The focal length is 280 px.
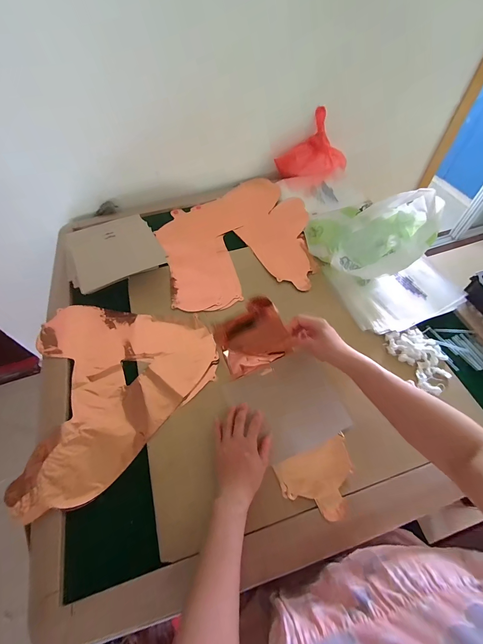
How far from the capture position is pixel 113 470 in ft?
1.612

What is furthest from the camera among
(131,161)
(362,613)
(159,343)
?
(131,161)

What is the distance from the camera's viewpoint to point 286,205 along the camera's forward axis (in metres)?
0.854

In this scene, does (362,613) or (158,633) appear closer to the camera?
(362,613)

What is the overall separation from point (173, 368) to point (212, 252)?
0.346m

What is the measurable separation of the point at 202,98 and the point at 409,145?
0.905 m

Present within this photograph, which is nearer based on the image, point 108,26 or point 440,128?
point 108,26

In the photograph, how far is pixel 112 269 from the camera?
2.217ft

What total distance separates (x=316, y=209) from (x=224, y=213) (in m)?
0.274

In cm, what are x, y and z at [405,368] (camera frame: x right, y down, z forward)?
(32.8, 9.3, 56.4)

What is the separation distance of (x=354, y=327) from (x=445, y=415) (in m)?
0.264

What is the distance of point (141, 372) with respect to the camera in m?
0.569

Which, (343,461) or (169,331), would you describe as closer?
(343,461)

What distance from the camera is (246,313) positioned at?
0.447 m

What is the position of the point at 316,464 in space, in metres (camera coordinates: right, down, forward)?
(0.129, 0.246, 0.487)

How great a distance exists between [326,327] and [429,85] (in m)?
1.165

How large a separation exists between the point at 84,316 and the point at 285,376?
479 mm

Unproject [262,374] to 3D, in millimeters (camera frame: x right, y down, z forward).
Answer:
(41, 103, 556)

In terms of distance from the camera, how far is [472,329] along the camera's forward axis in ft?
1.994

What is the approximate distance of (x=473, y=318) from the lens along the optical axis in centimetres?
62.4

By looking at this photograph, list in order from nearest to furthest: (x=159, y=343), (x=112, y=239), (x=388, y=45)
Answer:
(x=159, y=343) < (x=112, y=239) < (x=388, y=45)

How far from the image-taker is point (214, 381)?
21.90 inches

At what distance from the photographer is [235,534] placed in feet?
1.331
